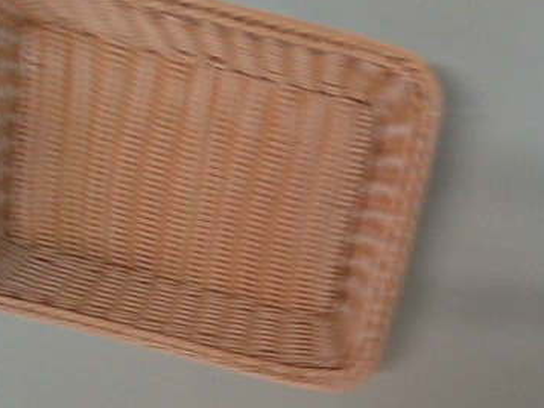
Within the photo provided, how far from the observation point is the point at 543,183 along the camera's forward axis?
43.3 centimetres

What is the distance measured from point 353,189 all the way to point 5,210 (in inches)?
10.85

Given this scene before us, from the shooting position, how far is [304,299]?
1.548 feet

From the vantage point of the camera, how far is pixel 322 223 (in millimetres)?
460

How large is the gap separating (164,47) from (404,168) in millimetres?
194

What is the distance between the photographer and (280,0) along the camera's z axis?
45.2 cm

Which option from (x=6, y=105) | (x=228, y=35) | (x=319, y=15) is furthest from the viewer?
(x=6, y=105)

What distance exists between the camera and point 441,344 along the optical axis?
46.3cm

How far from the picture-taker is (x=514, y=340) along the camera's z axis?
1.482ft

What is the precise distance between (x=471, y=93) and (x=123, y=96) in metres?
0.261

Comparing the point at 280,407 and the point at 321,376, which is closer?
the point at 321,376

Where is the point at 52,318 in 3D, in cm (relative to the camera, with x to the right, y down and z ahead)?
(-15.9, 8.5, 45.1)

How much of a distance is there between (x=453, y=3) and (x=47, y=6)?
11.21 inches

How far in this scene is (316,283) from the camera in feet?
1.535

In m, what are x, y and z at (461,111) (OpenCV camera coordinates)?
(0.142, -0.069, 0.437)

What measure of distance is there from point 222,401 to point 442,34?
1.135ft

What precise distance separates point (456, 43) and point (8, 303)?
1.245 feet

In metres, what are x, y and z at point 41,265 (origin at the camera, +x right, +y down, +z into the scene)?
(-0.179, 0.050, 0.490)

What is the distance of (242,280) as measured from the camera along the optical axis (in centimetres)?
47.9

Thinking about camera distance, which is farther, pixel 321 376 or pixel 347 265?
pixel 347 265

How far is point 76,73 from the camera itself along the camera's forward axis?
0.479 m

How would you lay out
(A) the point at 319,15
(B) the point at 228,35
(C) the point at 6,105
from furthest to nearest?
(C) the point at 6,105
(A) the point at 319,15
(B) the point at 228,35

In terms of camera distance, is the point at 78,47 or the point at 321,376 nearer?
the point at 321,376
